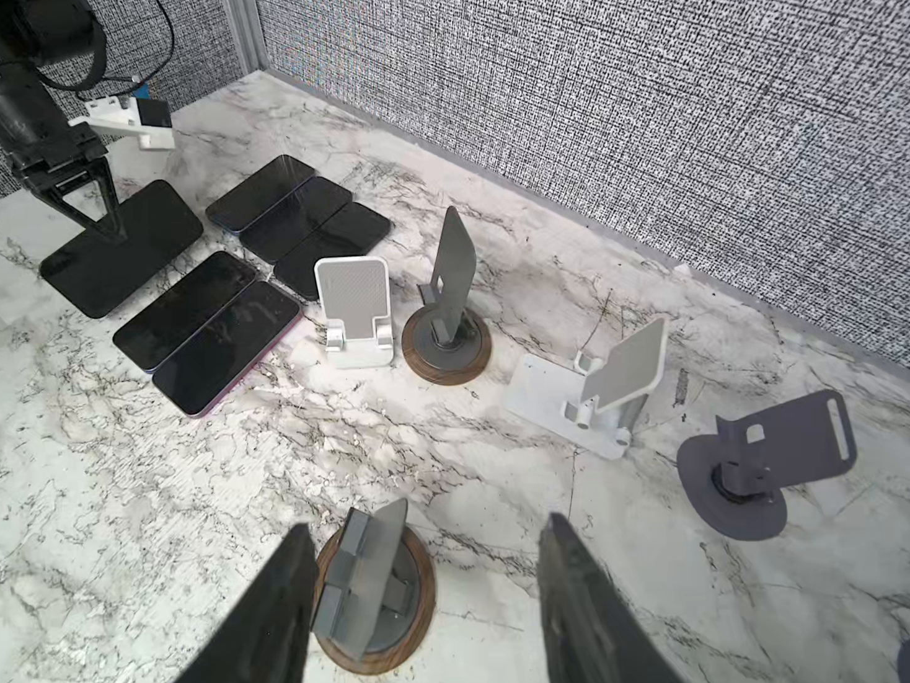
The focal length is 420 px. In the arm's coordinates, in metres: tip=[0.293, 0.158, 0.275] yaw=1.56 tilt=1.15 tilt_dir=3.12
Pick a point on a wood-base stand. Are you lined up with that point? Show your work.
Wood-base stand: pixel (375, 595)
Going straight down, the gripper lands at: (397, 629)
Error right in the image: about -0.011 m
Error up in the image: about 0.005 m
Image right, in the arm's axes = (cos(yaw), sin(yaw)) = (cos(1.56), sin(1.56)) = (0.011, 1.000)
Image up, in the arm's axes = (-sin(yaw), cos(yaw)) = (-1.000, 0.011)
Move = error right * image right + error up * image up = -0.011 * (0.011, 1.000) + 0.005 * (-1.000, 0.011) = (-0.005, -0.011) m
Goal = tip + move = (0.293, 0.158) + (-0.005, -0.011) = (0.288, 0.147) m
Distance to move = sqrt((-0.005)^2 + (-0.011)^2) = 0.012 m
Lined up (within 0.02 m)? 0.012 < 0.02, so yes
